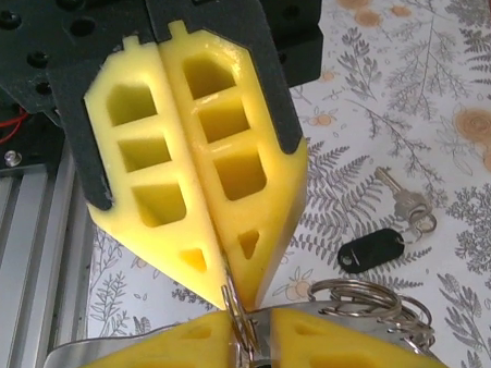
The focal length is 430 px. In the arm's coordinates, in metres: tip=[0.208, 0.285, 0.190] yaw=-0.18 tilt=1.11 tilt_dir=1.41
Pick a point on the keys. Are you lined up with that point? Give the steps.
Keys: at (373, 249)
Where the gripper would land if it went straight down: below the picture
Error right in the picture: about 0.077 m
Error up in the picture: about 0.106 m
Picture right, in the arm's axes = (cos(yaw), sin(yaw)) = (cos(-0.18), sin(-0.18)) = (0.984, -0.179)
Picture up, in the arm's axes = (-sin(yaw), cos(yaw)) = (0.179, 0.984)
Move = error right * picture right + error up * picture up = 0.077 * (0.984, -0.179) + 0.106 * (0.179, 0.984) = (0.095, 0.091) m
Goal = tip + move = (0.208, 0.285) + (0.095, 0.091) = (0.303, 0.376) m
Length of the move = sqrt(0.095^2 + 0.091^2) = 0.132 m
Lined up (within 0.02 m)? 0.132 >= 0.02, so no
